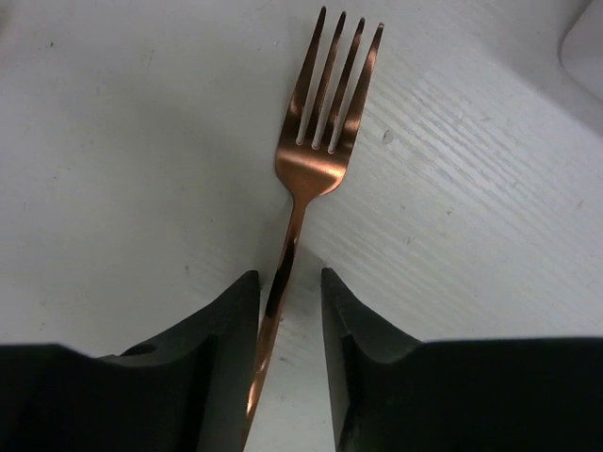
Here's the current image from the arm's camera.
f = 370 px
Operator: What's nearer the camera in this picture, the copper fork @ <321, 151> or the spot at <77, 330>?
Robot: The copper fork @ <321, 151>.
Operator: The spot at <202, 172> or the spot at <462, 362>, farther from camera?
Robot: The spot at <202, 172>.
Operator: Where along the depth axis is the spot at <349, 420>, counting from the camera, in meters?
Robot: About 0.060 meters.
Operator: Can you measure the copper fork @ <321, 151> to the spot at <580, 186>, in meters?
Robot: About 0.101 meters.
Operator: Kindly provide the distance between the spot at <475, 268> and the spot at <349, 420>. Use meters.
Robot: About 0.111 meters.
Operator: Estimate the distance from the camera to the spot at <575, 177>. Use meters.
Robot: About 0.140 meters.
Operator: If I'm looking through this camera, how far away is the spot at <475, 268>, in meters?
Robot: About 0.150 meters.
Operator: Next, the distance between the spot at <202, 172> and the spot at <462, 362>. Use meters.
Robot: About 0.122 meters.
